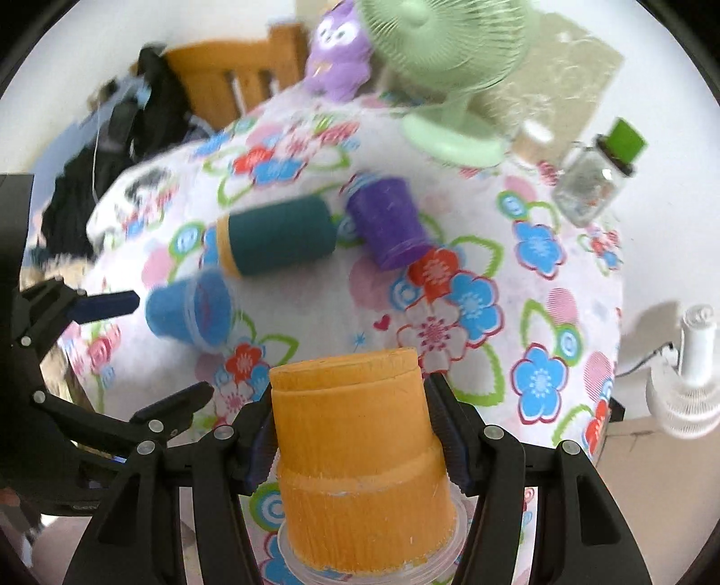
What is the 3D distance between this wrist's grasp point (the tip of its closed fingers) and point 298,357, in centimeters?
12.8

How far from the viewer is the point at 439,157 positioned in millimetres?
346

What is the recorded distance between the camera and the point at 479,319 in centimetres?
26.0

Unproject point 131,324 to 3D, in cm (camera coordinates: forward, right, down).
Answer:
(25.1, -27.4, 2.0)

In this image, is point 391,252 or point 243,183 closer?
point 391,252

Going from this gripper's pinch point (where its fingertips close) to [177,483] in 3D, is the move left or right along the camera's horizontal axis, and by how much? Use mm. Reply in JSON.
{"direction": "left", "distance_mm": 57}

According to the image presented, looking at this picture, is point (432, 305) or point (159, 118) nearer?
point (432, 305)

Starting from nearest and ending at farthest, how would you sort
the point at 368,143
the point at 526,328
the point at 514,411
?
the point at 514,411 → the point at 526,328 → the point at 368,143

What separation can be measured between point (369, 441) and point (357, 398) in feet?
0.042

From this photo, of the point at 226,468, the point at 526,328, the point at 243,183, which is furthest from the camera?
the point at 243,183

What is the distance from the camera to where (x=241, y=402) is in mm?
228

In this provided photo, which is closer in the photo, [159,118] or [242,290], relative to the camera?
[242,290]

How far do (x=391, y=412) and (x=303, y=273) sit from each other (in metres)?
0.221

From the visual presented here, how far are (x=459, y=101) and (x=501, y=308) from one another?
0.304 meters

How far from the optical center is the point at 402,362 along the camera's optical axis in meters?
0.080

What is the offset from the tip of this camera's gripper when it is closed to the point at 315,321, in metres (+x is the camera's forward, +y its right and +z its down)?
(0.128, -0.041, -0.024)

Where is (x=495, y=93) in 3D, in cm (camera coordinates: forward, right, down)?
(32.8, 23.8, -37.3)

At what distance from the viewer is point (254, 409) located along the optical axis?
8.8 centimetres

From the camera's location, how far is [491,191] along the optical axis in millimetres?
327

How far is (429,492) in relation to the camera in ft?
0.227

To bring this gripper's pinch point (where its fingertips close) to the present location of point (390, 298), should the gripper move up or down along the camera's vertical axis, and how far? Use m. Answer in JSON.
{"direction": "up", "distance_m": 0.046}

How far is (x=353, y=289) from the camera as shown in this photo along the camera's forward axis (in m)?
0.270

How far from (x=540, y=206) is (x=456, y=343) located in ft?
0.867

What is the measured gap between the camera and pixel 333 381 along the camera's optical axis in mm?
74

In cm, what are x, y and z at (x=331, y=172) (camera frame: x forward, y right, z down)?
(33.1, -3.5, -17.8)

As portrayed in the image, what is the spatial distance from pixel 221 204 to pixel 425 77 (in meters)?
0.301

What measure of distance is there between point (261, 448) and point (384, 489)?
39 mm
